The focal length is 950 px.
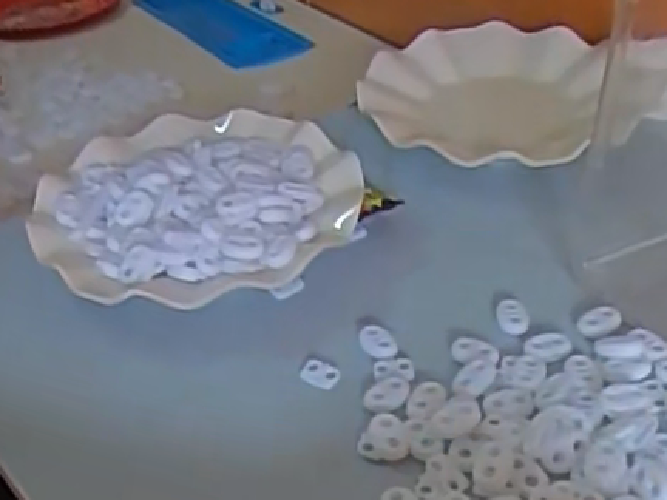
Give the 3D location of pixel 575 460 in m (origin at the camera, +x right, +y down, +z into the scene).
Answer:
(0.098, 0.085, 0.383)

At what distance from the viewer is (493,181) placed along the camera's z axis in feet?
1.837

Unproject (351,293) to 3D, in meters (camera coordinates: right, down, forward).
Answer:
(0.009, 0.023, 0.491)

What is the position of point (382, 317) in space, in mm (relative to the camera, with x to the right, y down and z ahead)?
(24, 34, 473)

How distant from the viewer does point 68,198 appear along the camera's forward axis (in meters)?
0.547

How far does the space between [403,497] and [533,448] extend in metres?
0.057

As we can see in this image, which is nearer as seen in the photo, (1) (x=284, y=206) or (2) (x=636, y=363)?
(2) (x=636, y=363)

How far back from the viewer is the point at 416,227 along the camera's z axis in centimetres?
54.3

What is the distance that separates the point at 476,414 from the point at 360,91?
0.322 m

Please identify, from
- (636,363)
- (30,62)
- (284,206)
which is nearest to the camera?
(636,363)

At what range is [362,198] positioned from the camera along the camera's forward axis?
0.535 metres

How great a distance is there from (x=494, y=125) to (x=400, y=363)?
0.290m

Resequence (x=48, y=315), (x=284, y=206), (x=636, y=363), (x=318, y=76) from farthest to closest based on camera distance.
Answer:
1. (x=318, y=76)
2. (x=284, y=206)
3. (x=48, y=315)
4. (x=636, y=363)

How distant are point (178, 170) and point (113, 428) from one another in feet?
0.581

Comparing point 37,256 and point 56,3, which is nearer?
point 37,256

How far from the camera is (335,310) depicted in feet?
1.572

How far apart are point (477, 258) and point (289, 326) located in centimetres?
11.8

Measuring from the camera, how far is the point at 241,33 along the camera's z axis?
109.1cm

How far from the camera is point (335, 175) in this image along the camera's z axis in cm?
55.3

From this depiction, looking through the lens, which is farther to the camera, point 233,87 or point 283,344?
point 233,87

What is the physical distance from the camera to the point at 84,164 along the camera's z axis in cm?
57.3

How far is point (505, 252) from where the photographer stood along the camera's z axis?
51.6 centimetres

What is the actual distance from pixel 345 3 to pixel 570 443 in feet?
3.505
